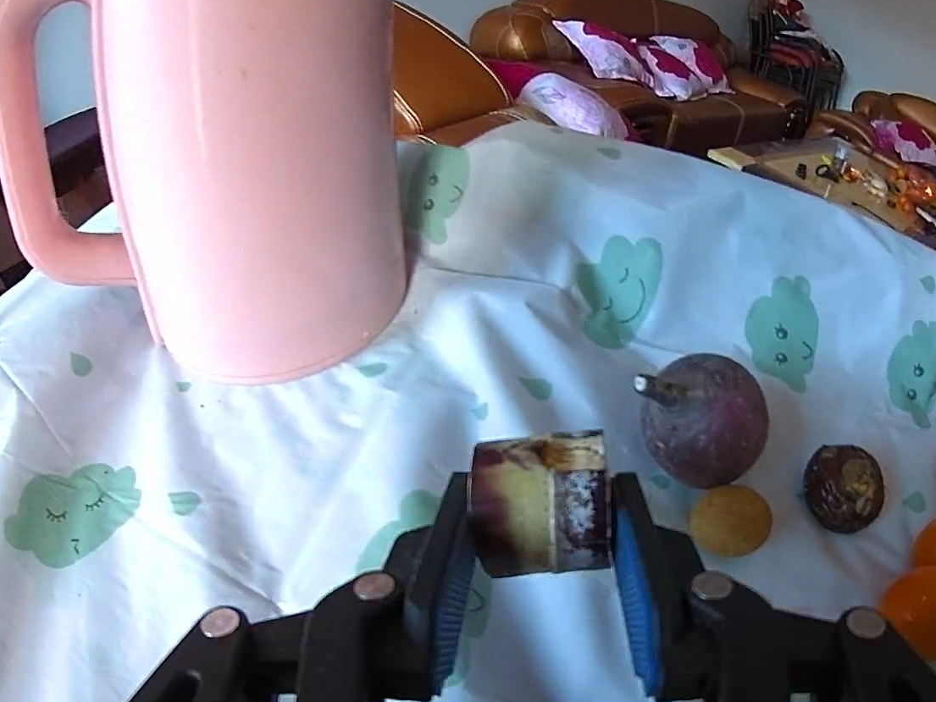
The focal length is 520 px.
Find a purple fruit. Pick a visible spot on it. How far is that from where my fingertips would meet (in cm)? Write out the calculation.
Where the fingertips would meet: at (540, 493), depth: about 13.1 cm
Purple fruit: at (705, 411), depth: about 16.9 cm
Forward = object depth - fingertip depth = 16.9 - 13.1 = 3.8 cm
Right of the fingertips: about 5.5 cm
Down from the fingertips: about -1.7 cm
Straight-line distance = sqrt(forward^2 + right^2 + down^2) = sqrt(3.8^2 + 5.5^2 + (-1.7)^2) = 6.9 cm
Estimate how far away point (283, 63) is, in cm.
13.6
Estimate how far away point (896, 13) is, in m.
2.63
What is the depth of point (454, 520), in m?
0.10
